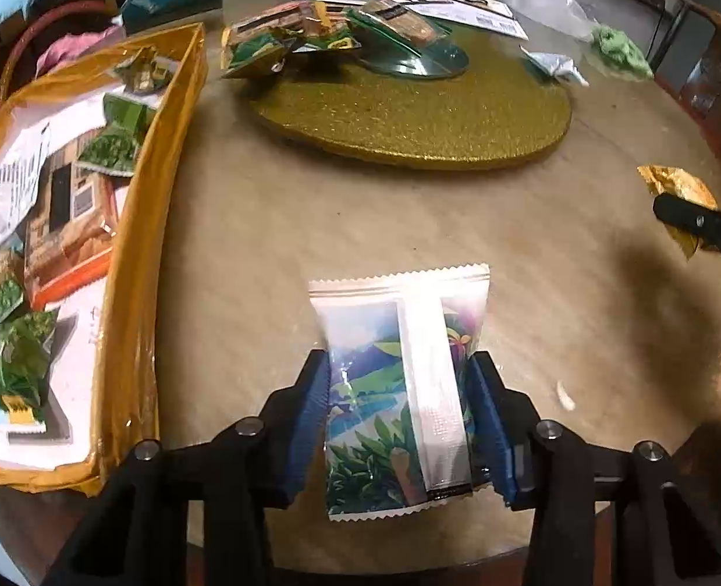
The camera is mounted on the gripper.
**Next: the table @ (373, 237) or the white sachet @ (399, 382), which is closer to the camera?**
The white sachet.

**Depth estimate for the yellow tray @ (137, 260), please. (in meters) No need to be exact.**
Roughly 0.11 meters.

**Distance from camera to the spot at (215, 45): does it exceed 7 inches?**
Yes.

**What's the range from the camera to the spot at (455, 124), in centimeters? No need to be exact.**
Roughly 22 centimeters.

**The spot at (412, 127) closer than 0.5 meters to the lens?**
Yes.

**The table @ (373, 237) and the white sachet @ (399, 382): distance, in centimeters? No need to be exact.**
Roughly 11 centimeters.

